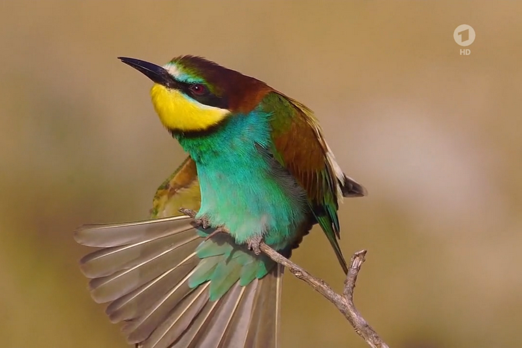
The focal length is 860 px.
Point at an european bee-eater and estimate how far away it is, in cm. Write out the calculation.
Location: (230, 192)
Edge pixels: (161, 347), (269, 87)
Apparent size = sqrt((269 - 161)**2 + (347 - 87)**2) = 282 px
True size ~ 14.0 cm
Distance from the camera = focal length * true size / apparent size = 860 * 14.0 / 282 = 42.7 cm
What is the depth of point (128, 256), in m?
0.431
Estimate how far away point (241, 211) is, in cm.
41.9
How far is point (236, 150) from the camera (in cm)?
40.9
